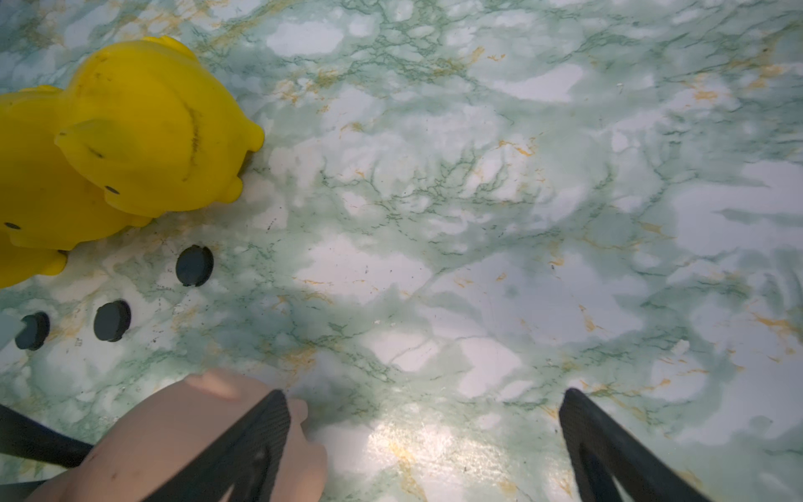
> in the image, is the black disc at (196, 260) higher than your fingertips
yes
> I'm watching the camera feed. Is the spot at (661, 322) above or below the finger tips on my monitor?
above
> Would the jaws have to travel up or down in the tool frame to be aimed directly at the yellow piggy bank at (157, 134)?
up
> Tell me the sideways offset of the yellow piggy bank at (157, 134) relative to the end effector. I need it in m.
0.174m left
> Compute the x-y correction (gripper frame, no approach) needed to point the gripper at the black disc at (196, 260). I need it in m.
0.199m left, 0.035m down
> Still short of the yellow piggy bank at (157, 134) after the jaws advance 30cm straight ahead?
no
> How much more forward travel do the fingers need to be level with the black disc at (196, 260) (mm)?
154mm
